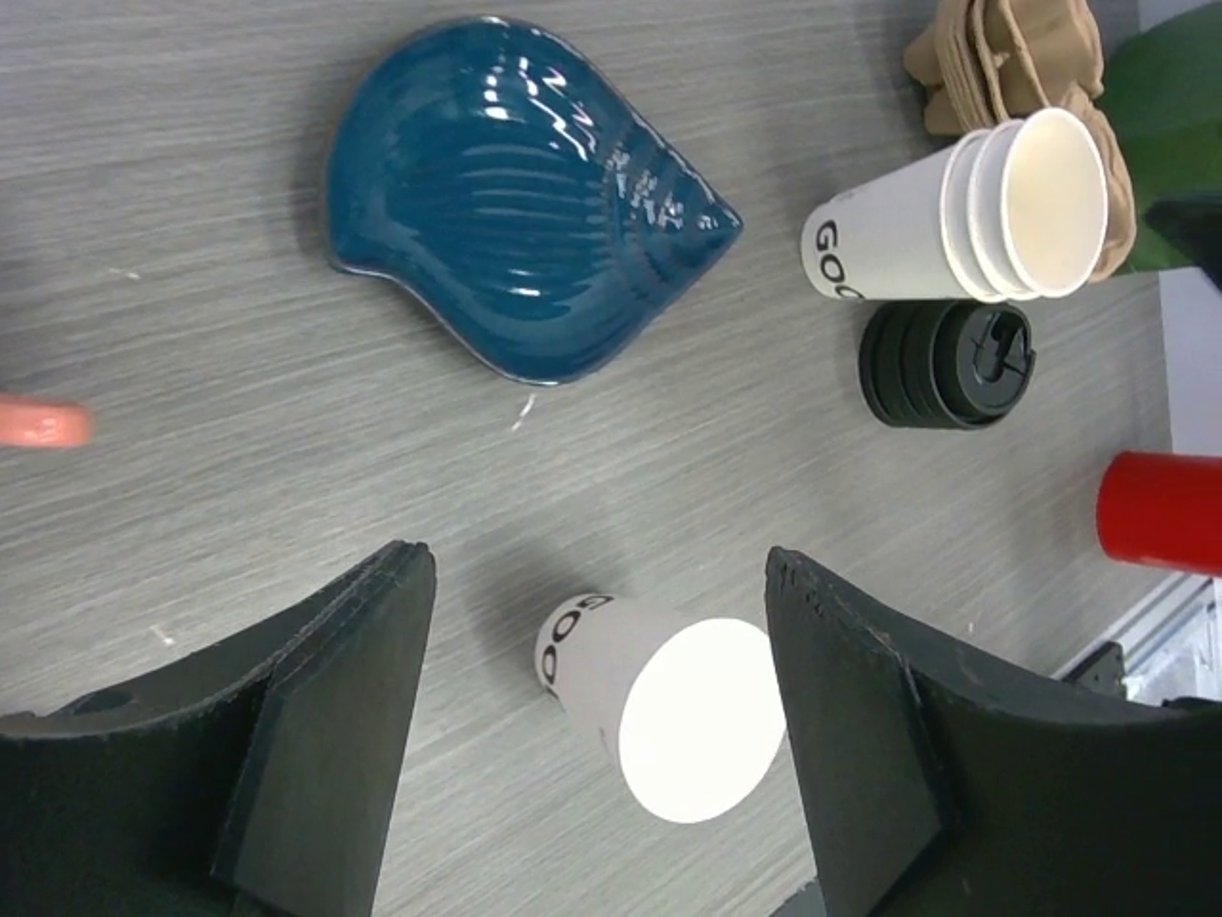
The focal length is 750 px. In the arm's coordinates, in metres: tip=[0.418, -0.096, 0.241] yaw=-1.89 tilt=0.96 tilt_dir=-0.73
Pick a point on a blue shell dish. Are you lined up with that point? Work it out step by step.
Blue shell dish: at (499, 182)
Spot straight below the gripper: (355, 489)
Gap right in the picture ≈ 0.061 m
Gap up in the picture ≈ 0.143 m
Picture right, in the arm's axes = (cos(yaw), sin(yaw)) = (cos(-1.89), sin(-1.89)) = (-0.314, -0.949)
Picture up, in the arm's axes = (-sin(yaw), cos(yaw)) = (0.949, -0.314)
Move = gap right × picture right + gap up × picture up = 0.061 × (-0.314, -0.949) + 0.143 × (0.949, -0.314) = (0.117, -0.103) m
Goal = tip + move = (0.418, -0.096) + (0.117, -0.103) = (0.535, -0.199) m
Length of the move = √(0.117² + (-0.103)²) = 0.156 m
Lined up (within 0.02 m)? 0.156 ≥ 0.02, so no
